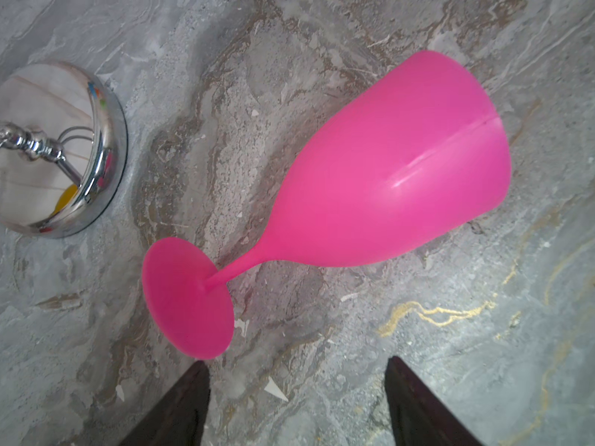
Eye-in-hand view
(1) Compute the norm of the vector from the surface at (211, 201) to the surface at (252, 223). Use a full sentence.
Solution: Between the surface at (211, 201) and the surface at (252, 223), the distance is 0.039 meters.
(2) Work out which of the surface at (211, 201) and the surface at (372, 284) is closer to the camera. Use a full sentence.
Solution: Depth-wise, of the surface at (211, 201) and the surface at (372, 284), the nearer is the surface at (372, 284).
(3) Depth of the surface at (252, 223) from the viewer? Use a full sentence.
Solution: From the viewpoint of this photo, the surface at (252, 223) is 0.193 meters away.
(4) What's the z-distance of the surface at (275, 369) from the camera? Use a full sentence.
Solution: Relative to the camera, the surface at (275, 369) sits at a depth of 0.180 meters.
(5) Can you measure the surface at (481, 394) to the surface at (372, 284)? Use a full sentence.
Solution: From the surface at (481, 394) to the surface at (372, 284) it is 0.090 meters.
(6) how far away is the surface at (275, 369) from the surface at (82, 84)
Use a full sentence.
Solution: A straight line from the surface at (82, 84) to the surface at (275, 369) would be 0.269 meters long.
(7) is the surface at (481, 394) behind the surface at (82, 84) depth-wise
Write 1 for yes and 0 for no.
Solution: 0
